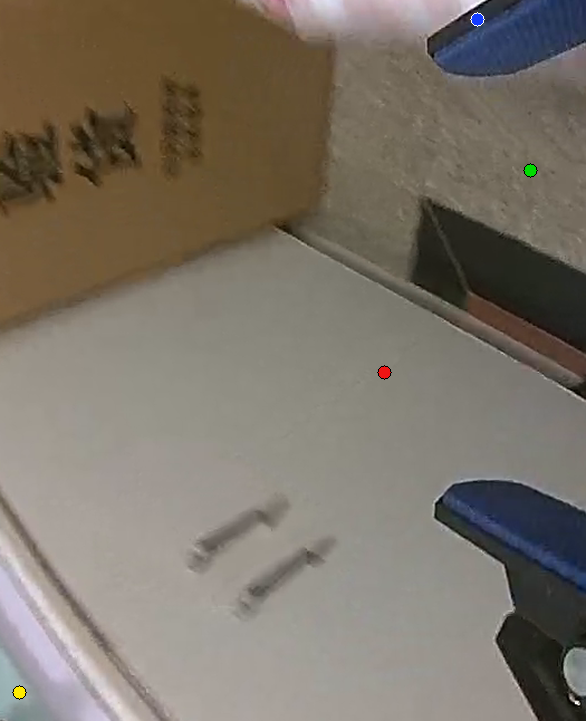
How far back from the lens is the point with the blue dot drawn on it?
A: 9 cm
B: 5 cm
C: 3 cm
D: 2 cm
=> A
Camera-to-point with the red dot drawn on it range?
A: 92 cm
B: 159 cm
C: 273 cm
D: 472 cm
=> A
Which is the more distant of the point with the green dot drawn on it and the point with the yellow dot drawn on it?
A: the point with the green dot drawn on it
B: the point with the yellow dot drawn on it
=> A
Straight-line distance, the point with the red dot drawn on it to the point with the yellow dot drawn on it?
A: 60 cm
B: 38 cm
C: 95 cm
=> A
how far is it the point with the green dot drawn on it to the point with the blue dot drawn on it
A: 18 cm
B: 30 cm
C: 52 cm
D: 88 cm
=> D
